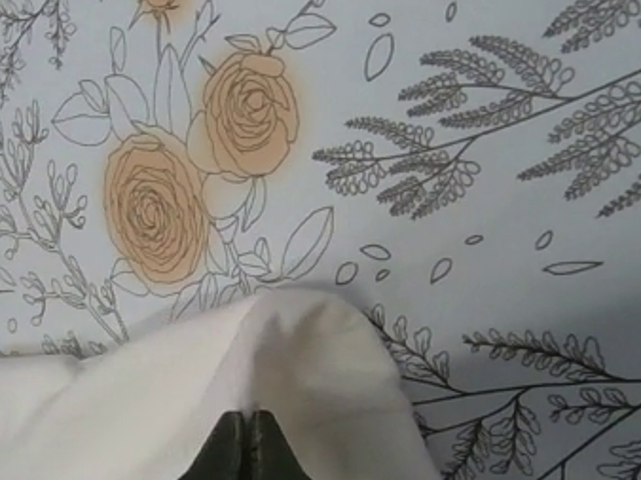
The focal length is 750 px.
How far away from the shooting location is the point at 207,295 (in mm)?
179

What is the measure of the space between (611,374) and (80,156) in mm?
143

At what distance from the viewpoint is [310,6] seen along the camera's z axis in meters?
0.148

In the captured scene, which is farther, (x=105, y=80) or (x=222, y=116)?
(x=105, y=80)

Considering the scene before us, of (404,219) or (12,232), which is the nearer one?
(404,219)

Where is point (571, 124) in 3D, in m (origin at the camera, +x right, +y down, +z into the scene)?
(0.039, -0.018, 0.123)

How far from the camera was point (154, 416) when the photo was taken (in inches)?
7.66

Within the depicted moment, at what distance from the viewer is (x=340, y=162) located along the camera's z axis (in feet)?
0.491

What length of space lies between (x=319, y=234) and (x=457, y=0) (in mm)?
51

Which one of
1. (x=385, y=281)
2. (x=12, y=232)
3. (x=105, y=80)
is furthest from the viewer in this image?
(x=12, y=232)

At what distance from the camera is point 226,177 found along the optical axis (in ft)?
0.554

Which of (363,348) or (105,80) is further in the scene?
(105,80)

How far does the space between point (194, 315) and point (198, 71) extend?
0.189 feet

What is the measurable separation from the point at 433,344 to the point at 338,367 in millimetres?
21

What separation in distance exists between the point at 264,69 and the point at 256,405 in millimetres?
69

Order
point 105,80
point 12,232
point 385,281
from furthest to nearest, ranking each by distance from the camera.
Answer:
point 12,232 → point 105,80 → point 385,281

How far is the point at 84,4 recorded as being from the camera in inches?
7.42

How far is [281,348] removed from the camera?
0.155m

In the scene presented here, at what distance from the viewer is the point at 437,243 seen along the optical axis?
14.0cm

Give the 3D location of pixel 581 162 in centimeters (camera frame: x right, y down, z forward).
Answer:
(4.1, -1.2, 12.3)

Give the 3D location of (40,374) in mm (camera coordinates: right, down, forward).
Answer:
(-89, 42, 227)

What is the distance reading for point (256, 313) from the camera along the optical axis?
16.1 cm

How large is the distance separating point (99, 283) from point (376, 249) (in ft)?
0.306
